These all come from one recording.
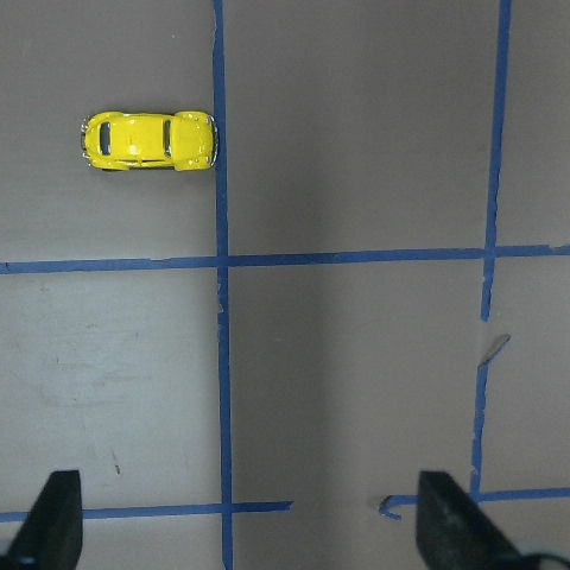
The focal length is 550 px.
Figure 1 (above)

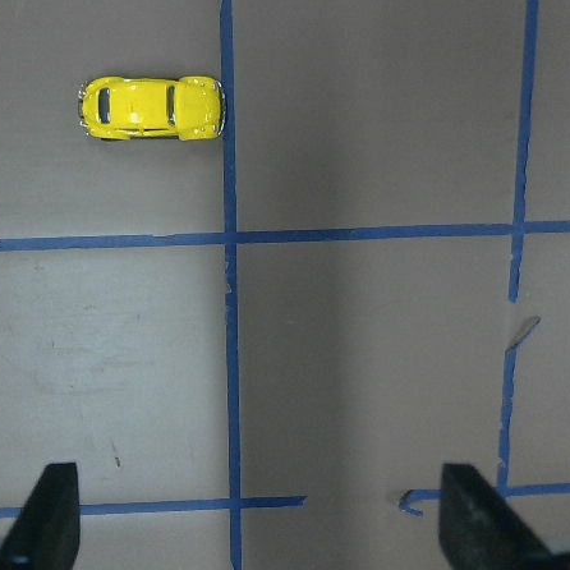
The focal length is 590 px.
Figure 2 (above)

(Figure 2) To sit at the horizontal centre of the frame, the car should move right.
